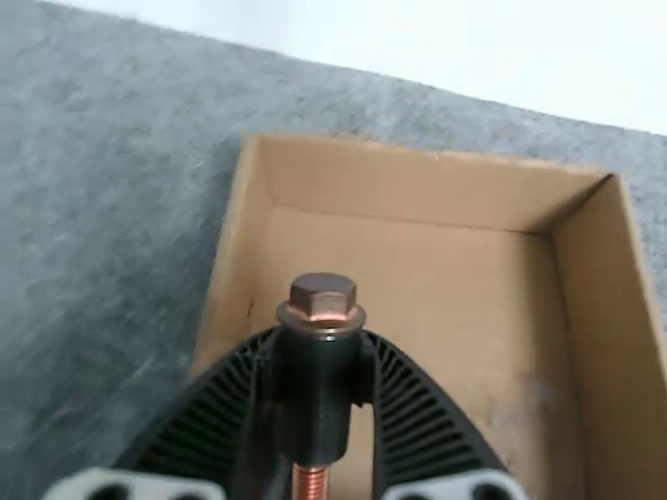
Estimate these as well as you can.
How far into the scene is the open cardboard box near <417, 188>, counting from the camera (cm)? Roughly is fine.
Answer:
I'd estimate 21 cm.
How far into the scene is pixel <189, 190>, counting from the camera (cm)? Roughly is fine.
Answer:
I'd estimate 23 cm.
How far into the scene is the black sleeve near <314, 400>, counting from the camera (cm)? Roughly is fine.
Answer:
I'd estimate 11 cm.
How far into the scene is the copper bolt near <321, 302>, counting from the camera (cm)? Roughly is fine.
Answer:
I'd estimate 11 cm.
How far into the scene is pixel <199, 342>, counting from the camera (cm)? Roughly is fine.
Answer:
I'd estimate 15 cm.
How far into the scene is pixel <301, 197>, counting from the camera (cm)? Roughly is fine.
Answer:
I'd estimate 22 cm.
